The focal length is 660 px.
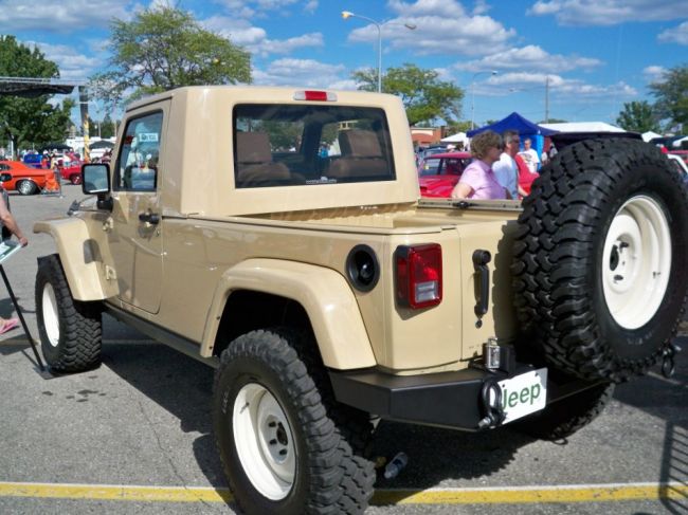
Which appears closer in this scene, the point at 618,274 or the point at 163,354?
the point at 618,274

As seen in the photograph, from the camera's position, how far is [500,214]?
422 cm

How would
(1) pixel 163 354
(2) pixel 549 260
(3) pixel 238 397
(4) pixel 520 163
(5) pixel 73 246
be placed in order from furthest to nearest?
(4) pixel 520 163 → (1) pixel 163 354 → (5) pixel 73 246 → (3) pixel 238 397 → (2) pixel 549 260

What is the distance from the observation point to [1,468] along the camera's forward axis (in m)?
3.58

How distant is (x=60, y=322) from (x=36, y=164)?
1462 inches

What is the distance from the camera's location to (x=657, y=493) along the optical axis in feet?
10.5

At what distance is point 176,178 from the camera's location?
3.58 metres

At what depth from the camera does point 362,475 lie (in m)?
2.61

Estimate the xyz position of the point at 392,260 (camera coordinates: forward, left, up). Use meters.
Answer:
(2.38, -0.17, -0.01)

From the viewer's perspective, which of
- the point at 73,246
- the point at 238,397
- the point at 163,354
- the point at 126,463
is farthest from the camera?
the point at 163,354

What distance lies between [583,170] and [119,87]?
1708 inches

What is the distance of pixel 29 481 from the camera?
344 centimetres

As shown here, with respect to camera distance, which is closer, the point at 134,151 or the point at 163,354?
the point at 134,151

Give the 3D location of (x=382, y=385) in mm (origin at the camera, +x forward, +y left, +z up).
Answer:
(2371, -139, -462)

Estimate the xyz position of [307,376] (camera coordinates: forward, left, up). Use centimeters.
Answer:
(263, 15, -48)

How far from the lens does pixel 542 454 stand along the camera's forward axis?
3686 millimetres

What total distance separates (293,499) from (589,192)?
1674mm

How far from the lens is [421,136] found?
210 ft

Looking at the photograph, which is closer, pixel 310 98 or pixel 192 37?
pixel 310 98

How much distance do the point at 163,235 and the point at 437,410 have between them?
6.52 feet

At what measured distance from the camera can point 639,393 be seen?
457 cm

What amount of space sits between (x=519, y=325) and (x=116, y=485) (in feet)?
7.22

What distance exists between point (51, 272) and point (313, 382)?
3.12 m
